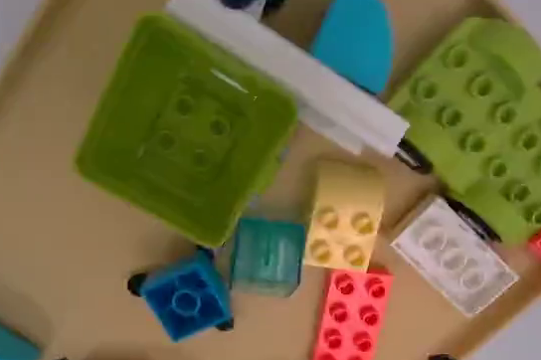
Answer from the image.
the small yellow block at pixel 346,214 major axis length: 0.051 m
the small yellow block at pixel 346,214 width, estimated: 0.032 m
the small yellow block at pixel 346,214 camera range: 0.180 m
